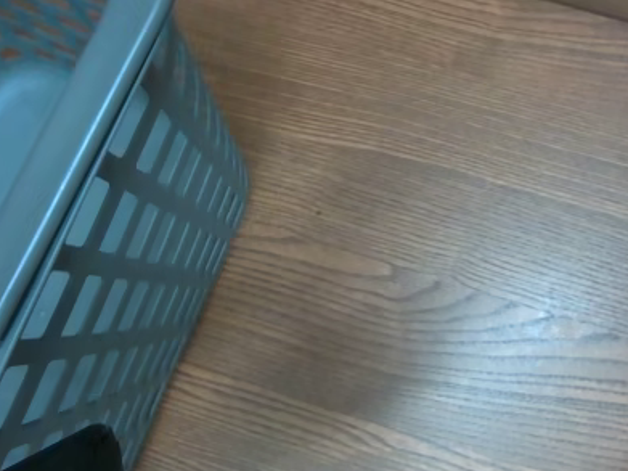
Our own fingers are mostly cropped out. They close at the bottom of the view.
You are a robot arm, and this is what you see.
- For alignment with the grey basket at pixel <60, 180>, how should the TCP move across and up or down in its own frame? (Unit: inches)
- 3.7 in left and 1.2 in up
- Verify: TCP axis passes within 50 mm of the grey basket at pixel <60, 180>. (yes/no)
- no
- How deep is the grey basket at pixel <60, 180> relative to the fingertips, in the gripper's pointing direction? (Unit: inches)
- 3.0 in
